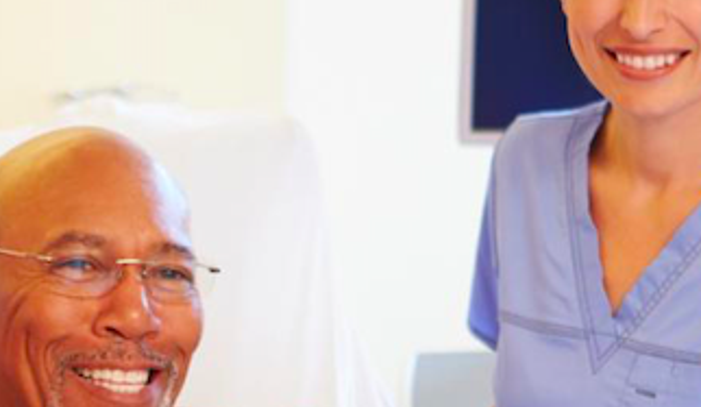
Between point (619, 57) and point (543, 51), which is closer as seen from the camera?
point (619, 57)

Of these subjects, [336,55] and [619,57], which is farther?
[336,55]

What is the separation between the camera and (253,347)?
2592 millimetres

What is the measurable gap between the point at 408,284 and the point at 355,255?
0.42 ft

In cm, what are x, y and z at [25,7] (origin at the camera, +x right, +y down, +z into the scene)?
(-50, -30, 303)

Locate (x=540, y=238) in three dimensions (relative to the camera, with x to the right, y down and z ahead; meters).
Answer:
(0.21, 0.04, 2.25)

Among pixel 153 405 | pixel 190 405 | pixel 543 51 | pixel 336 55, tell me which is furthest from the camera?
pixel 336 55

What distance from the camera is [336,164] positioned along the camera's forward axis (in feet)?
12.8

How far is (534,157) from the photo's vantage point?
2.30 metres

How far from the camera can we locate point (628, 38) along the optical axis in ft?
6.93

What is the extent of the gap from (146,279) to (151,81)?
1186mm

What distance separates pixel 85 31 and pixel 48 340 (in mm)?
1162

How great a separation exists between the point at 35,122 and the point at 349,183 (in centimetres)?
98

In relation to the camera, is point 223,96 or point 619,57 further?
point 223,96

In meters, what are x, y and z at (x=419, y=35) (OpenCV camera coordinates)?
(0.13, -0.33, 3.92)

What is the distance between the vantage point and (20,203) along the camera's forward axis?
6.87 ft

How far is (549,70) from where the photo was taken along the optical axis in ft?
9.82

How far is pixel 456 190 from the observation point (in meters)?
4.01

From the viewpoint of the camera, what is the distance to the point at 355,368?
8.84 feet

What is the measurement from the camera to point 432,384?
3128 mm

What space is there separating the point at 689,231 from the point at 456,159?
189 cm

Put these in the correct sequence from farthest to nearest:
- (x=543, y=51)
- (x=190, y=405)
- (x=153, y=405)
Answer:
(x=543, y=51) > (x=190, y=405) > (x=153, y=405)

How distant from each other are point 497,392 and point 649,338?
0.22 metres
